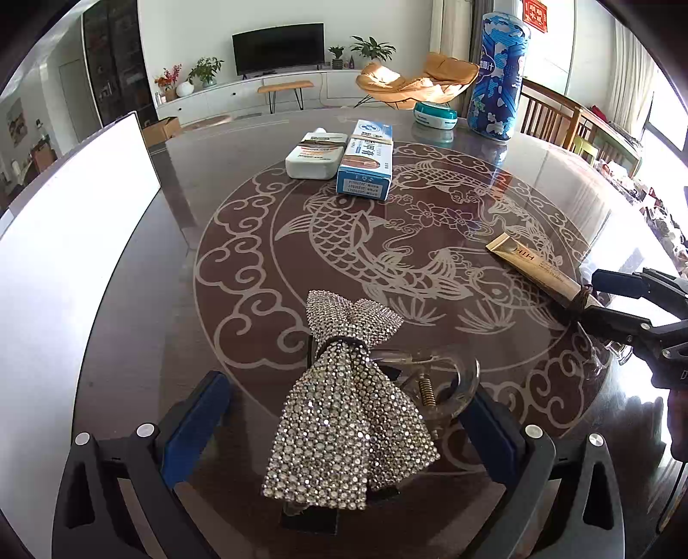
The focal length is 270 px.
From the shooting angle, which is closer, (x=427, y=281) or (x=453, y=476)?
(x=453, y=476)

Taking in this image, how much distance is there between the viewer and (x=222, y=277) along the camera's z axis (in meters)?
0.159

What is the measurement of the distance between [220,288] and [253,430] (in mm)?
88

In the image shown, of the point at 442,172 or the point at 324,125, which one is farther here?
the point at 324,125

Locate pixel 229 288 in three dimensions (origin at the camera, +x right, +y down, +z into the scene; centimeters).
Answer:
(-6.6, -0.6, 15.3)

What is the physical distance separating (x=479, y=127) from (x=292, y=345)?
45.4cm

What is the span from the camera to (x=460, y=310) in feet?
0.466

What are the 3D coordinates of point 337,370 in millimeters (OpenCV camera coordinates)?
(0, 23, 84)

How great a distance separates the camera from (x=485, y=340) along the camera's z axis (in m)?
0.130

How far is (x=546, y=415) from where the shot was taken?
101mm

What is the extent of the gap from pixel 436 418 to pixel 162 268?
0.651ft

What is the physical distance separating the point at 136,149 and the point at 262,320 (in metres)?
0.240

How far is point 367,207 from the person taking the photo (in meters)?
0.198

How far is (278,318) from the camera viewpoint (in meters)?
0.141

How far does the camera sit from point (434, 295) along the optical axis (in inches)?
5.85

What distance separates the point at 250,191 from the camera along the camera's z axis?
0.218m

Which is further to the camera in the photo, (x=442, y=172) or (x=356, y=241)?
(x=442, y=172)

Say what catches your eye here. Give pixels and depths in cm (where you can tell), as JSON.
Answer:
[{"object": "rhinestone bow clip", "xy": [344, 413], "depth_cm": 7.5}, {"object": "white container", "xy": [64, 267]}]
